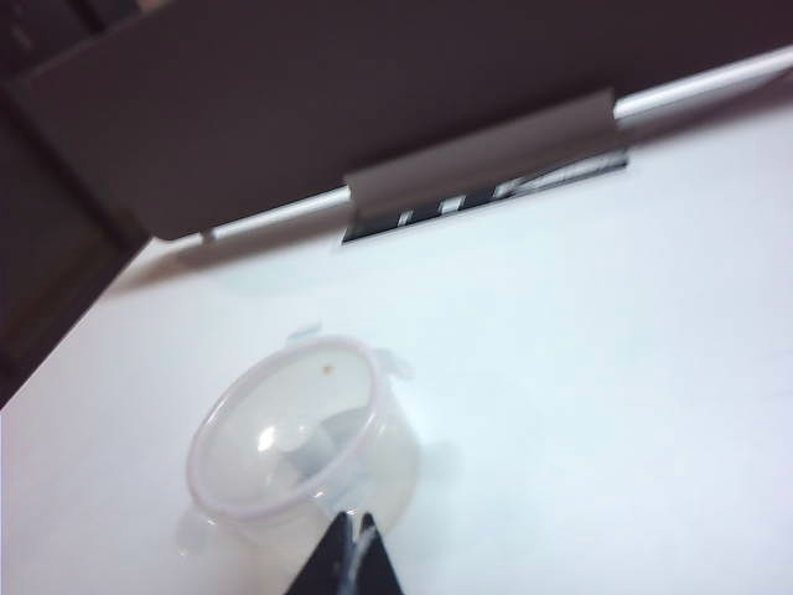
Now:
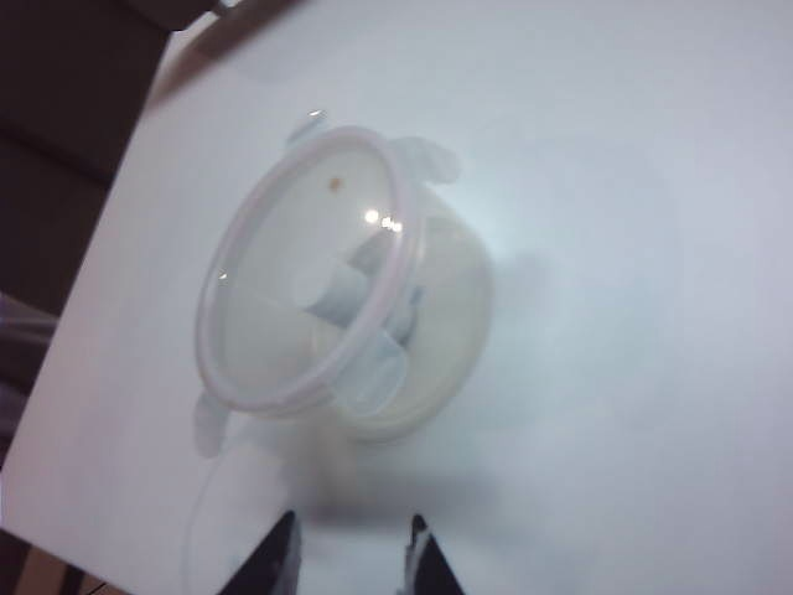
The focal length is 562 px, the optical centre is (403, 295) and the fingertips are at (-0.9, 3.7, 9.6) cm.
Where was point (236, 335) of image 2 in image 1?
[219, 466]
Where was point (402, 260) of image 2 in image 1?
[373, 426]
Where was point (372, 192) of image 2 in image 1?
[354, 379]
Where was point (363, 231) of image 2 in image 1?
[341, 404]
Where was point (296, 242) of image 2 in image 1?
[285, 405]
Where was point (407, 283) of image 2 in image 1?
[372, 442]
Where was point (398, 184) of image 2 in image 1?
[377, 376]
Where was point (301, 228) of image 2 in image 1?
[292, 396]
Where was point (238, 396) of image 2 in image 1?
[228, 507]
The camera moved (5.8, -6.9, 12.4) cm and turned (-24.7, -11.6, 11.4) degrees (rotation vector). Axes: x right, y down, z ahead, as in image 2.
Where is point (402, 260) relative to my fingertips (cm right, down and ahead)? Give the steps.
In image 1: (373, 426)
Lens distortion: small
Corrected for the turn = (373, 426) rotated by (24.7, 11.6, -11.4) degrees = (491, 172)
Parallax in x = 491 - 402 = 89 px
Pixels from centre = 491 - 403 = 88 px
Depth = (focal length * move right - pixels from centre * move ahead) / parallax = (562 * 5.8 - 88 * 12.4) / 89 = (3259.6 - 1091.2) / 89 = 2168.4 / 89 = 24.4 cm
Right of the camera = (x - centre x) * depth / focal length = (402 - 403) * 24.4 / 562 = 0.0 cm
Down from the camera = (y - centre y) * depth / focal length = (260 - 295) * 24.4 / 562 = -1.5 cm
From the fingertips = (right, down, depth) - fingertips = (0.0, -1.5, 24.4) - (-0.9, 3.7, 9.6) = (0.9, -5.2, 14.8) cm
Between the fingers? no
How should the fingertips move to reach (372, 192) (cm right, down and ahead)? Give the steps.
In image 1: (354, 379)
Lens distortion: small
Corrected for the turn = (354, 379) rotated by (24.7, 11.6, -11.4) degrees = (463, 129)
Parallax in x = 463 - 372 = 91 px
Pixels from centre = 463 - 403 = 60 px
Depth = (focal length * move right - pixels from centre * move ahead) / parallax = (562 * 5.8 - 60 * 12.4) / 91 = (3259.6 - 744) / 91 = 2515.6 / 91 = 27.6 cm
Right of the camera = (x - centre x) * depth / focal length = (372 - 403) * 27.6 / 562 = -1.5 cm
Down from the camera = (y - centre y) * depth / focal length = (192 - 295) * 27.6 / 562 = -5.1 cm
From the fingertips = (right, down, depth) - fingertips = (-1.5, -5.1, 27.6) - (-0.9, 3.7, 9.6) = (-0.6, -8.8, 18.0) cm
Between the fingers? no
